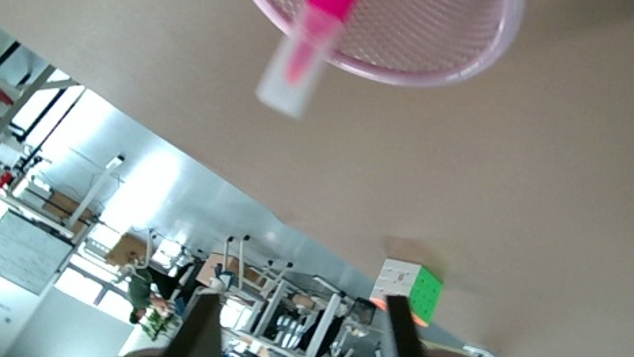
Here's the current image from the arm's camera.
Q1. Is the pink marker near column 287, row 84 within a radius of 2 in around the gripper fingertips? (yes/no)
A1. No

